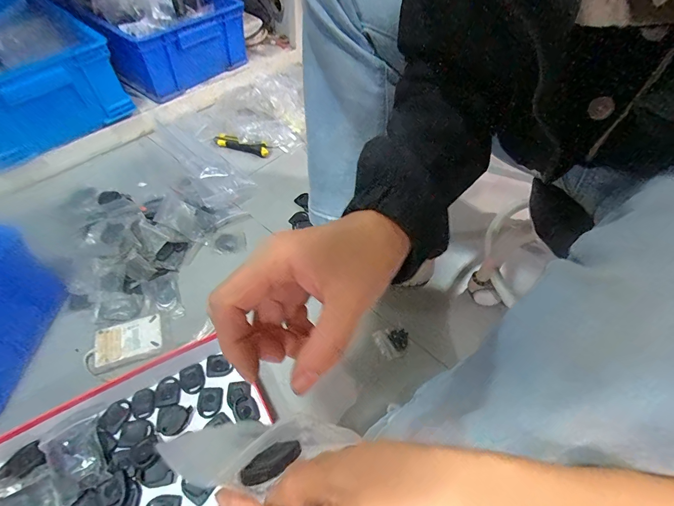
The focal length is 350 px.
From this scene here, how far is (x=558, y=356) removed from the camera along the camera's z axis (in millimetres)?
168

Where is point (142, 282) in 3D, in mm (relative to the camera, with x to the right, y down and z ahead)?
(-320, 49, 575)

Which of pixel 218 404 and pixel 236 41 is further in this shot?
pixel 236 41

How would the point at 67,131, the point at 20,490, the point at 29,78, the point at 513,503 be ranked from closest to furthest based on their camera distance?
the point at 513,503, the point at 20,490, the point at 29,78, the point at 67,131

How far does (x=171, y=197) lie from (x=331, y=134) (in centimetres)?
38.5

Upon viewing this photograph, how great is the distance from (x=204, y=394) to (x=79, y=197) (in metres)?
0.470

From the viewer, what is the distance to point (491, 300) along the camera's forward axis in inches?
23.14

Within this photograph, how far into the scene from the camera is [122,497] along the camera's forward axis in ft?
1.319

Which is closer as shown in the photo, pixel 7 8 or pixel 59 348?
pixel 59 348

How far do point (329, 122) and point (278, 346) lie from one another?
0.346 meters

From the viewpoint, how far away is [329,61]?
40.0 cm

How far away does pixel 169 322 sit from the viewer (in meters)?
0.542

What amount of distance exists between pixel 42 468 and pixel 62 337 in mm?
184

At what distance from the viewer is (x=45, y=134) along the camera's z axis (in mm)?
802

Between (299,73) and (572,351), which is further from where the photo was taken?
(299,73)

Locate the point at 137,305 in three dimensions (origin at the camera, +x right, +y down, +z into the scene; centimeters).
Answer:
(-31.6, 8.3, 55.1)

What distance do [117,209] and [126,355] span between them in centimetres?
28.7

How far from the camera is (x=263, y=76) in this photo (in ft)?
3.138

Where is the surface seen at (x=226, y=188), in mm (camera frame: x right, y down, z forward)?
(-222, -130, 702)

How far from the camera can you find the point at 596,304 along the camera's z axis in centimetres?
15.1

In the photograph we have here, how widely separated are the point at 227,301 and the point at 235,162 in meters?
0.646

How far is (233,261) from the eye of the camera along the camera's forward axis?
2.132ft

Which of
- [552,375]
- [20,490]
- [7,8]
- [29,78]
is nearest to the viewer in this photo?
[552,375]
